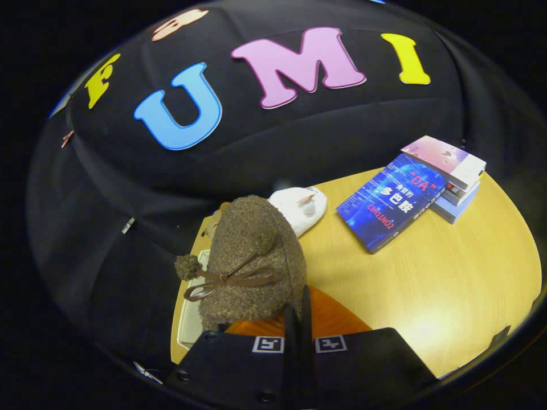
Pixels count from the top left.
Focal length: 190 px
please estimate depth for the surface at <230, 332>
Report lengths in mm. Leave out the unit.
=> 77
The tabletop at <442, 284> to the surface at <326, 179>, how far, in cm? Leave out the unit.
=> 59.2
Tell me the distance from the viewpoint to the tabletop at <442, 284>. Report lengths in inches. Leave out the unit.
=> 9.0
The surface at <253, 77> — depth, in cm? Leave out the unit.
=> 45.0
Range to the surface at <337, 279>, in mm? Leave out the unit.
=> 377
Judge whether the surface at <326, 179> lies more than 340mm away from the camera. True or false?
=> true
